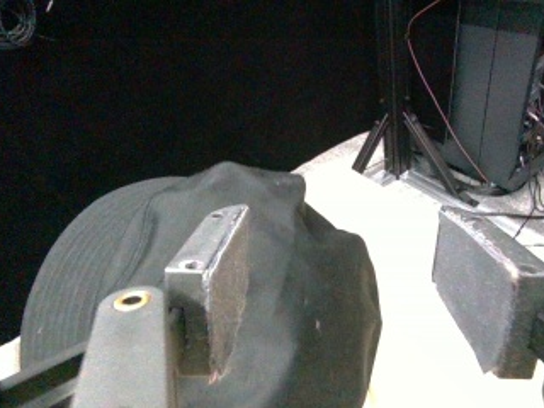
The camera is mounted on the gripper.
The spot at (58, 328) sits 25.9 centimetres from the camera.
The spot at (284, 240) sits 18.4 centimetres from the camera.
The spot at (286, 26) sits 114.9 centimetres from the camera.
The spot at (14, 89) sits 88.9 centimetres from the camera.
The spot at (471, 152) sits 131.0 centimetres from the camera.
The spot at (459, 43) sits 111.8 centimetres from the camera.
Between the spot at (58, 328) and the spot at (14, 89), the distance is 84.2 centimetres.
